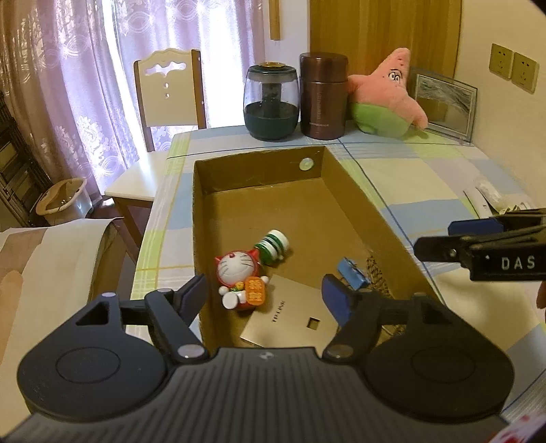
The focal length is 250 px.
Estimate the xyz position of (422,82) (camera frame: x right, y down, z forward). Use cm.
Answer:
(43.5, -37.2, 53.5)

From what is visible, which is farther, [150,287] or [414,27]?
[414,27]

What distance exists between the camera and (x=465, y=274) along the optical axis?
0.271 meters

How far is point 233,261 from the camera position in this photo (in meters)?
0.256

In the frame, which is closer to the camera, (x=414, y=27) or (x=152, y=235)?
(x=152, y=235)

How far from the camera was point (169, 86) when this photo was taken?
1015 millimetres

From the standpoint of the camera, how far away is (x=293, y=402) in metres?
0.043

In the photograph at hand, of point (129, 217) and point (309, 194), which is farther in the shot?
point (129, 217)

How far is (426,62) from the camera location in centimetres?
52.2

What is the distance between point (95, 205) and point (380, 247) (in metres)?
1.832

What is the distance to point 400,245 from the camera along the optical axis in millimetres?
243

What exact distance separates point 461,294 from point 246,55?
55.74 inches

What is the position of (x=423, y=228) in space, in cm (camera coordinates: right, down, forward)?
(24.4, 1.8, 34.1)

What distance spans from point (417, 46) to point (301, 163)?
0.531m

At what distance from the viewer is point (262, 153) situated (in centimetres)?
38.6

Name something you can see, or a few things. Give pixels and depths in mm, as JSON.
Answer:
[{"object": "Doraemon figurine", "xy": [241, 281], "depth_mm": 249}]

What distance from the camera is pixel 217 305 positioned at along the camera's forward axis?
0.858ft

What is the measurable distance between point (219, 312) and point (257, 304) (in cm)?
5.0
